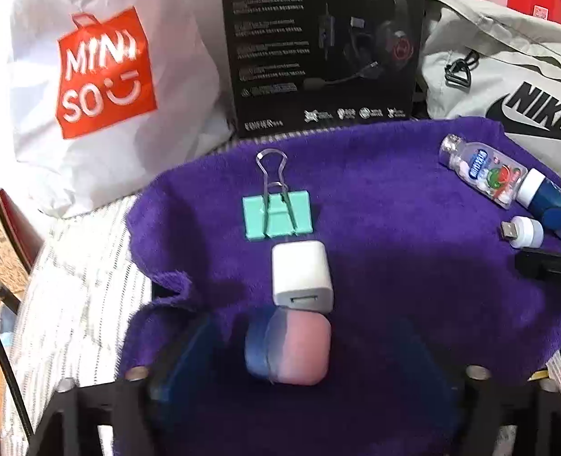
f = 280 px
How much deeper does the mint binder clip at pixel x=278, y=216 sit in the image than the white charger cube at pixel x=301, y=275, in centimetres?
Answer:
4.9cm.
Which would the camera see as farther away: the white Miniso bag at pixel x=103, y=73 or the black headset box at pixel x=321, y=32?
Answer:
The black headset box.
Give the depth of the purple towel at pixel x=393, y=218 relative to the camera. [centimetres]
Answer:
18.1cm.
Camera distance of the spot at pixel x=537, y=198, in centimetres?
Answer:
15.4cm.
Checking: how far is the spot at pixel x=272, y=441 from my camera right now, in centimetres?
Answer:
9.3cm.
